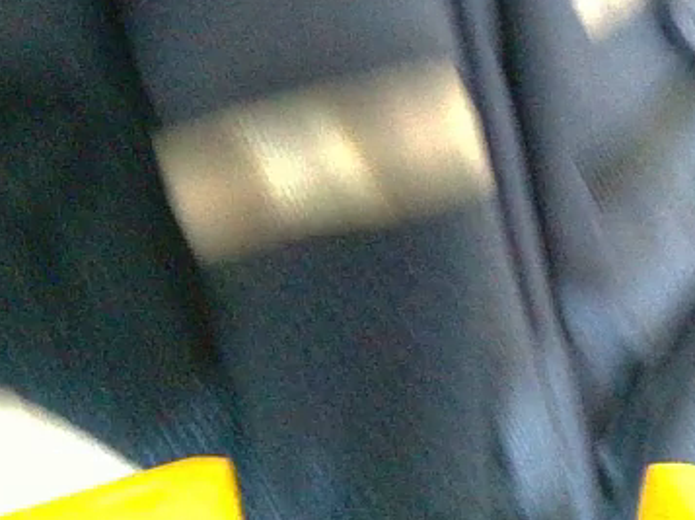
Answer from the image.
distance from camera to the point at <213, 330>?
about 10.3 centimeters
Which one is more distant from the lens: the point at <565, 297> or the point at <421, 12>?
the point at <565, 297>
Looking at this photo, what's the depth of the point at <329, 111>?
about 9.2 centimeters
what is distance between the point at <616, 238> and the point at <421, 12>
about 7.5 centimeters
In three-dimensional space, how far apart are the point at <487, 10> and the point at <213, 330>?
about 6.5 centimeters
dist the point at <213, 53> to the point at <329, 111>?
about 1.5 centimeters
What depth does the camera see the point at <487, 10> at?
about 11.9 centimeters
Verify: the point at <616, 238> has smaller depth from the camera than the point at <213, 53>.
no
